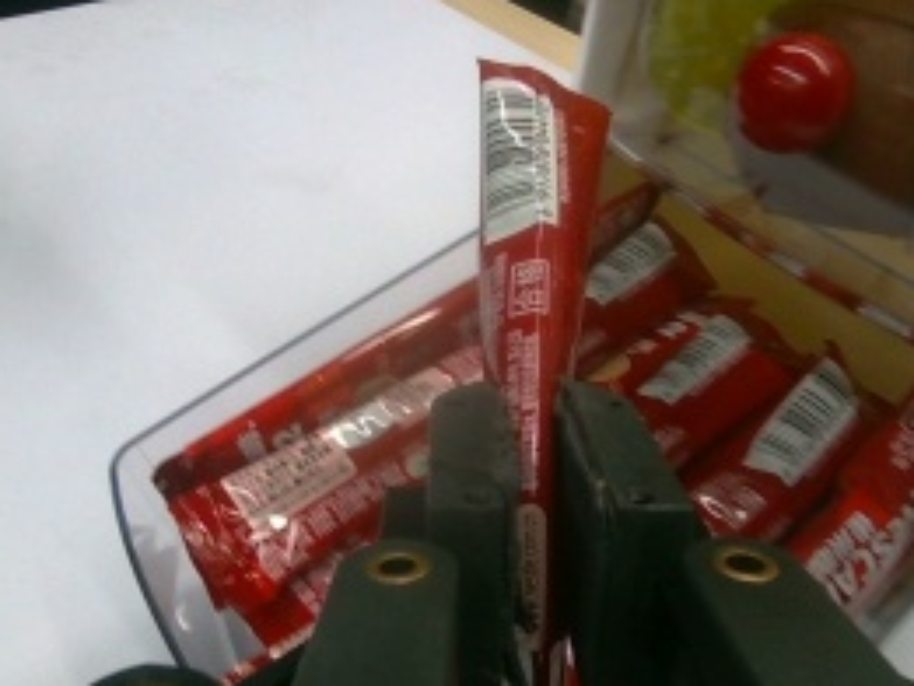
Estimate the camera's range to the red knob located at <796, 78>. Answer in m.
0.115 m.

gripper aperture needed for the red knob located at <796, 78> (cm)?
1.7 cm.

